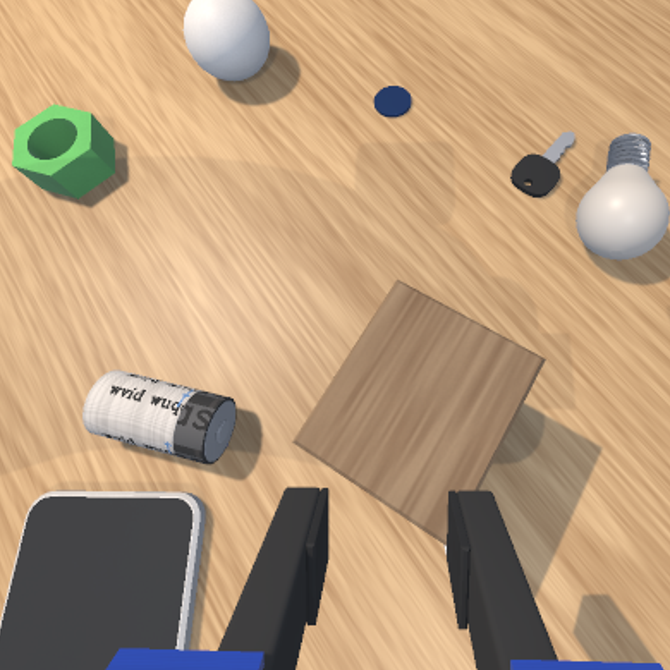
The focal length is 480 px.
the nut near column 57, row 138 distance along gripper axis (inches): 6.3
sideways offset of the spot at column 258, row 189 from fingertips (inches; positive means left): 2.6
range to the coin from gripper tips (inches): 8.4
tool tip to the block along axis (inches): 1.5
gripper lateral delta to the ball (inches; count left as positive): 3.1
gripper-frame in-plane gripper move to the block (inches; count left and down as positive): (-0.3, -0.5)
